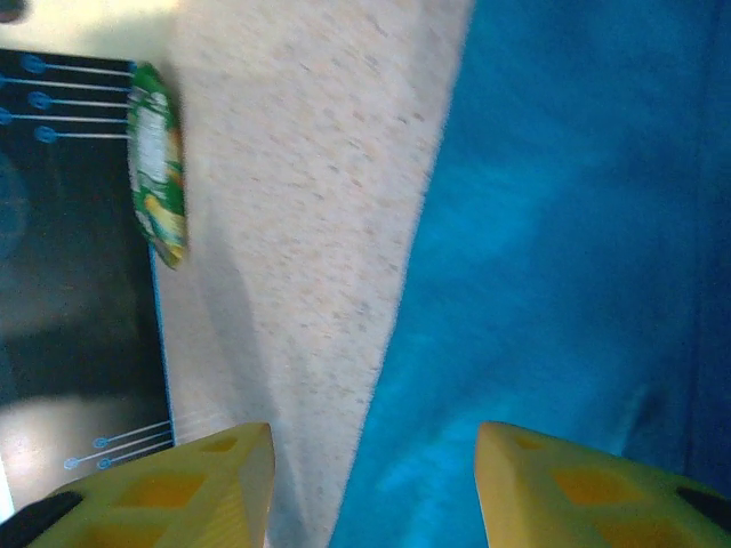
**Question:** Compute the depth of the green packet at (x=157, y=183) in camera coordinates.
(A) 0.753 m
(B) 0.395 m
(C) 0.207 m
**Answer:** B

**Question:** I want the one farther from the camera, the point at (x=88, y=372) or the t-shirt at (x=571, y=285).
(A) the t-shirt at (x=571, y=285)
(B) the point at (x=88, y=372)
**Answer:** B

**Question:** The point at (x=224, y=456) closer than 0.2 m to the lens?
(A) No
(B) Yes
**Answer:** B

